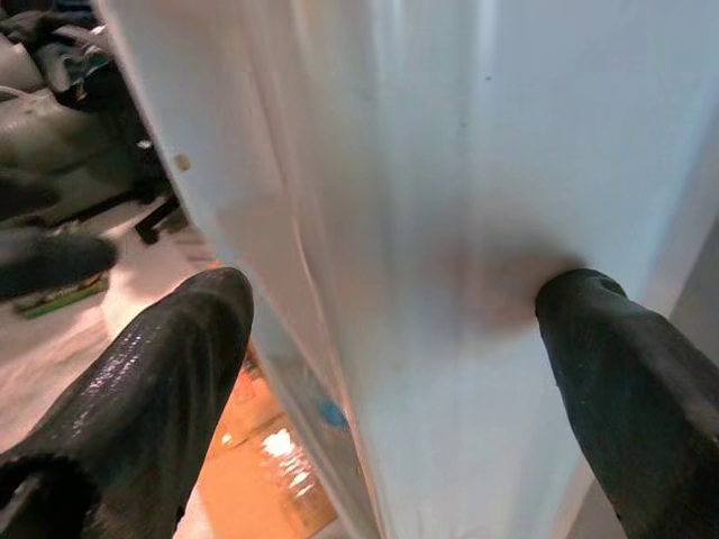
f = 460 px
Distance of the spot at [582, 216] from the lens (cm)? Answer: Around 9.1 cm
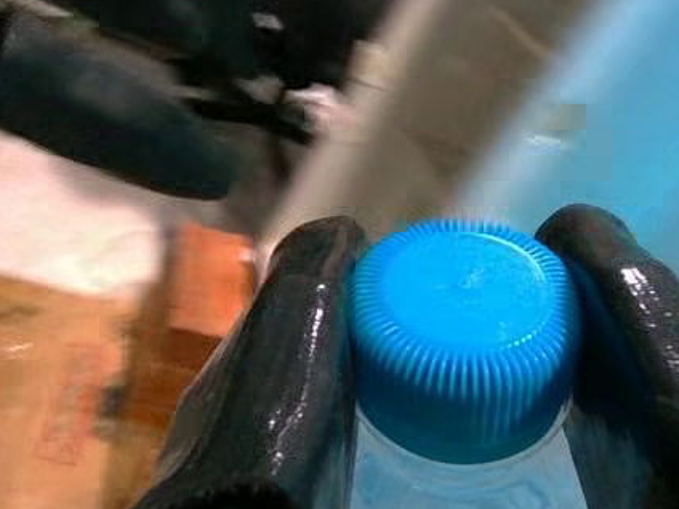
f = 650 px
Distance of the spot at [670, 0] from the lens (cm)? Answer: Around 19.7 cm
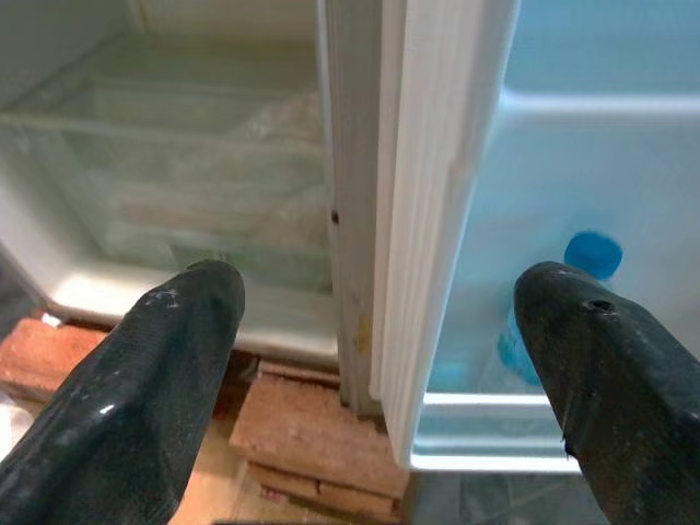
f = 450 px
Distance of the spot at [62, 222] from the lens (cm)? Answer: Around 56.6 cm
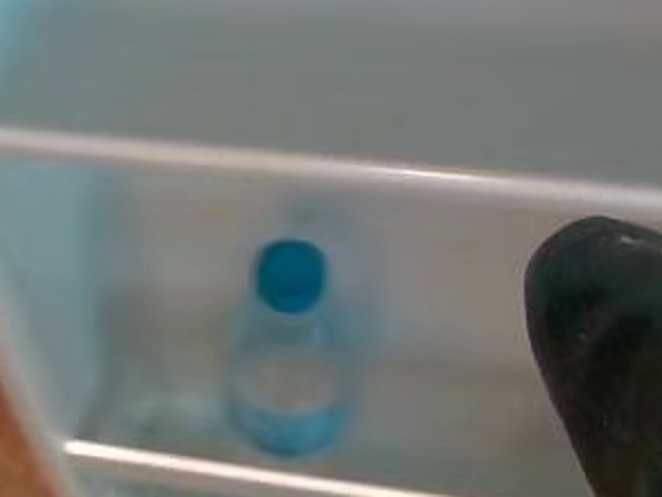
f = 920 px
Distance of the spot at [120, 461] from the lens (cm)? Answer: Around 45.3 cm
